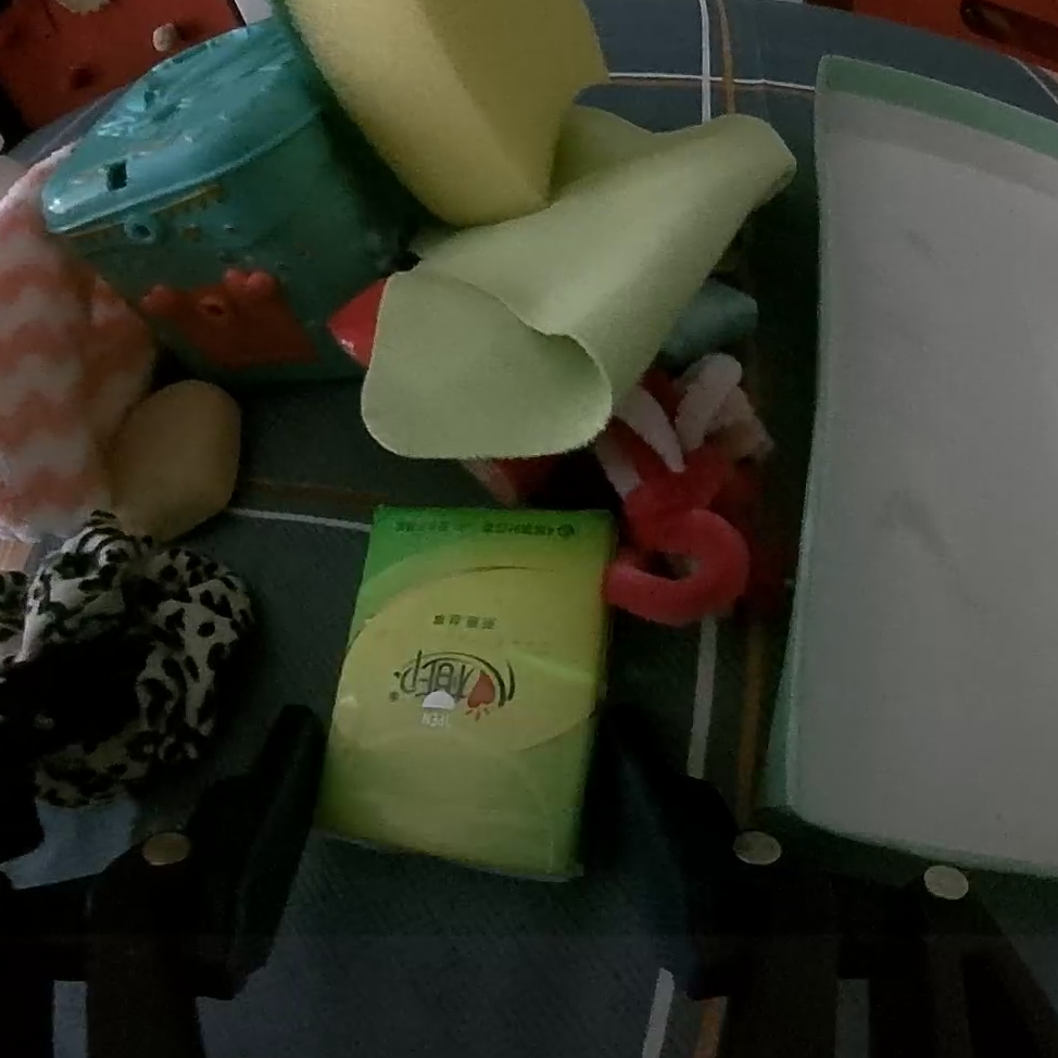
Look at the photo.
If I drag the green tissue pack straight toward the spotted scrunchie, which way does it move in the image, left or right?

Left

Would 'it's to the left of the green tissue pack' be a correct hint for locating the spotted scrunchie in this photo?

Yes

